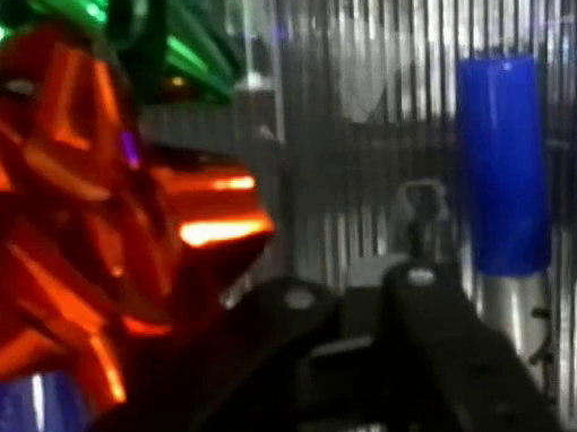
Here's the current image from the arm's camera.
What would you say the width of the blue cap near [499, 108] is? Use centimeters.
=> Approximately 1.7 centimeters
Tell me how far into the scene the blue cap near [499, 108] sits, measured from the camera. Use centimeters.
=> Approximately 16.7 centimeters
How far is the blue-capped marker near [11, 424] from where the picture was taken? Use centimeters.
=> Approximately 14.2 centimeters
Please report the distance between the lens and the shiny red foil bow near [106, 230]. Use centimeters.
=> Approximately 11.4 centimeters
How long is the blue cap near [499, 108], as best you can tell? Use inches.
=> Approximately 1.8 inches
